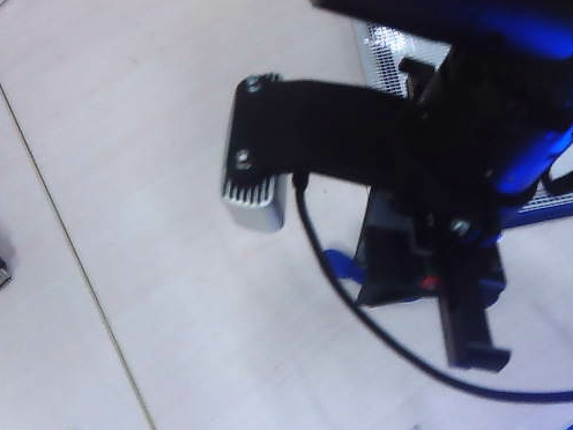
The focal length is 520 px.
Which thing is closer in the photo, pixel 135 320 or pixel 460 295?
pixel 460 295

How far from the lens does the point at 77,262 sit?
1.122 feet

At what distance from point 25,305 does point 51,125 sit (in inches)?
5.26

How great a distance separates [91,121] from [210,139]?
3.63 inches

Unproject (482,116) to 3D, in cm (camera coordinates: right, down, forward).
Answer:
(6.4, -3.2, 17.4)

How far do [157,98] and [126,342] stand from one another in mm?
173

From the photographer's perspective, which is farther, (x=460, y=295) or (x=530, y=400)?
(x=530, y=400)

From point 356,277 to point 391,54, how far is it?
0.16 m

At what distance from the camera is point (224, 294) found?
0.32 metres

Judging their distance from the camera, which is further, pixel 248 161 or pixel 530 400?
pixel 530 400

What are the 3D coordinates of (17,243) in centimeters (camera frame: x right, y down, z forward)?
(-18.0, 1.9, 35.5)

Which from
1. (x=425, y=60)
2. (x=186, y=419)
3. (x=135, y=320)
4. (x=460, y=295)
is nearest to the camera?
(x=460, y=295)

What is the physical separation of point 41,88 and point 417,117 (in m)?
0.32

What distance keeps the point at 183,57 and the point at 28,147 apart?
129 millimetres

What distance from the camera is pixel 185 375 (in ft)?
0.99

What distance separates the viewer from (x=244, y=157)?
0.653ft

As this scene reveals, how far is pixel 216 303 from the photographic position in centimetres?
31.5

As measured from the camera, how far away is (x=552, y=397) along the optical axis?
0.866ft

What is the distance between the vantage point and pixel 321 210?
1.071 ft

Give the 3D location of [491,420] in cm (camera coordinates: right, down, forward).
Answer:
(10.5, 10.5, 26.4)

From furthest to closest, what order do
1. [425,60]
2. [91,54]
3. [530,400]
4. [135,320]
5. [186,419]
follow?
[91,54] → [425,60] → [135,320] → [186,419] → [530,400]

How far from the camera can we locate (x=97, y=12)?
0.42 meters

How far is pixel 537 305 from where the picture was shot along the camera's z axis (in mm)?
283
